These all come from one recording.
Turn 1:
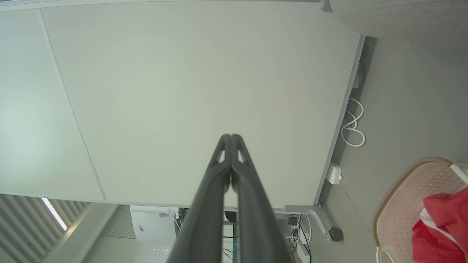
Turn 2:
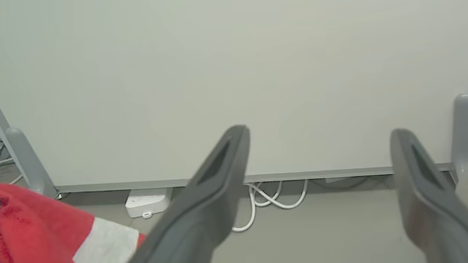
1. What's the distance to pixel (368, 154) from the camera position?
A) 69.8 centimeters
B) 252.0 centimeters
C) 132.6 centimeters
A
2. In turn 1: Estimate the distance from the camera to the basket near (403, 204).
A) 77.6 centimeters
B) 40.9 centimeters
B
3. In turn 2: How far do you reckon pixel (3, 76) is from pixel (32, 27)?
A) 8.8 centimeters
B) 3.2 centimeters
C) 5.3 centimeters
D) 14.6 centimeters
D
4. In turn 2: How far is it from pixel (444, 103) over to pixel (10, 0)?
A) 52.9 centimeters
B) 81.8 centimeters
B
